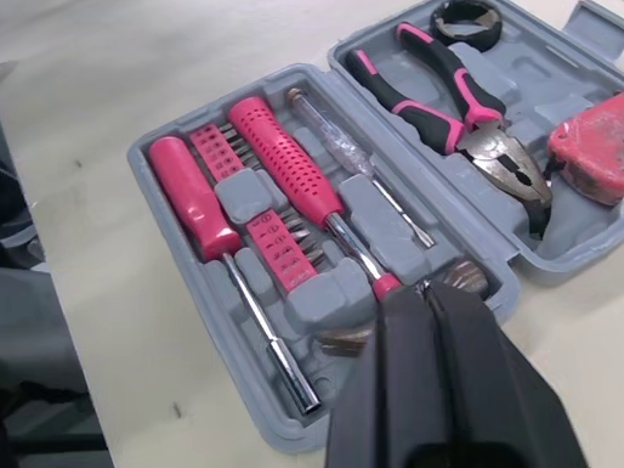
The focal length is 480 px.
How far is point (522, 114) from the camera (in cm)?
26.2
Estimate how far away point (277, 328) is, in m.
0.210
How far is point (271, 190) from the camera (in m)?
0.247
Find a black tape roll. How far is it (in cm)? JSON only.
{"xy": [452, 12], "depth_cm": 31.5}
